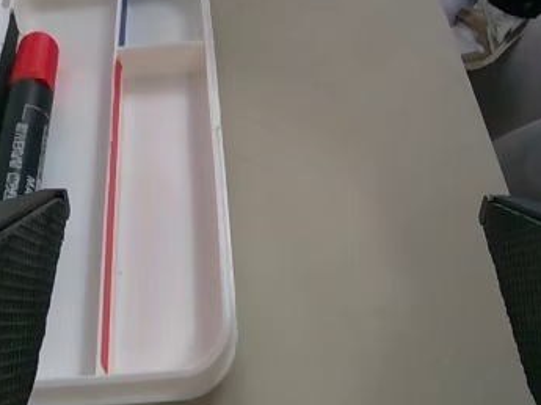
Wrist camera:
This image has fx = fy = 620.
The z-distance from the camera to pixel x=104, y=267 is 19 cm.
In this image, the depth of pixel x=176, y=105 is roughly 24 cm.
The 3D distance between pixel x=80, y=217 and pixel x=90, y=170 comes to 2 cm.
